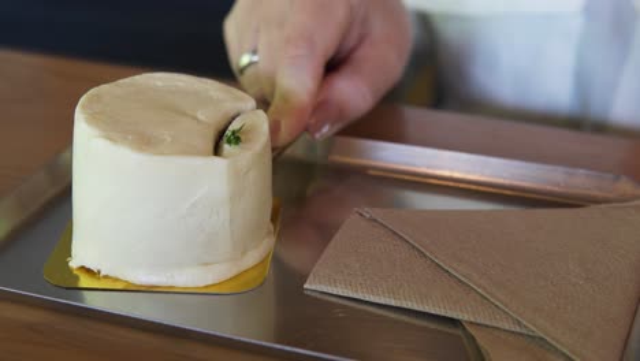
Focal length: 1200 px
Q1. Give your best guess for how wide the round cake near (171, 182) is.
A1. 8.1 cm

Q2. Estimate depth: the round cake near (171, 182).
A2. 46.8 cm

